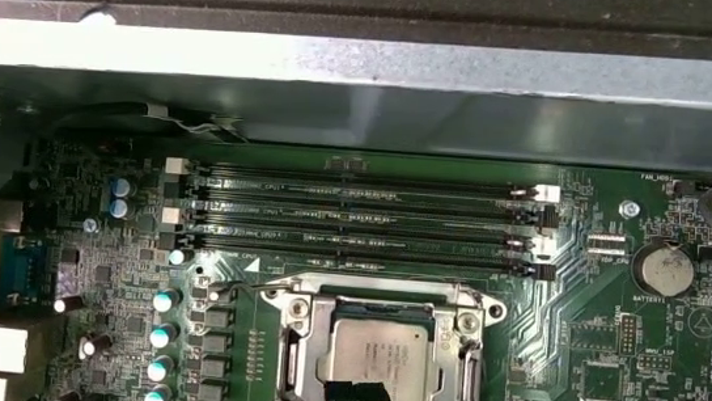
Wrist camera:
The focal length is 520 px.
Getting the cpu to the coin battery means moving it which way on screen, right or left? Right.
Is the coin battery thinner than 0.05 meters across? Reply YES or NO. YES.
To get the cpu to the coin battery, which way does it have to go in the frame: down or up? Up.
